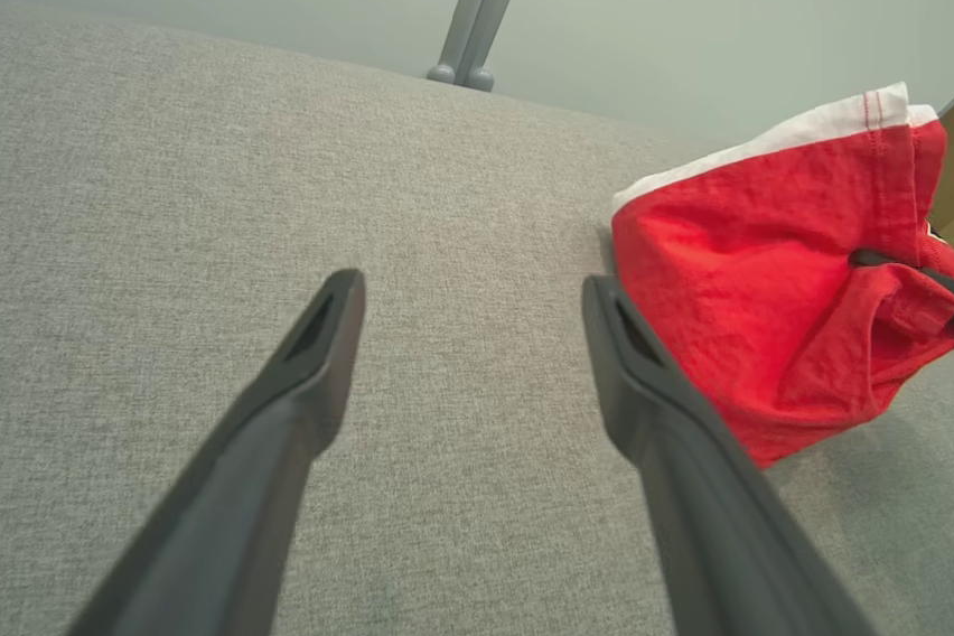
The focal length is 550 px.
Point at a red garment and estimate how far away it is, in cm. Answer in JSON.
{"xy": [797, 334], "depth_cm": 25.7}
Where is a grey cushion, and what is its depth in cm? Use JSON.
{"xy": [61, 197], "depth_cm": 22.3}
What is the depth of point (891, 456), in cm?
29.7
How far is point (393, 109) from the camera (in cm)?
35.9
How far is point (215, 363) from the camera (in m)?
0.20
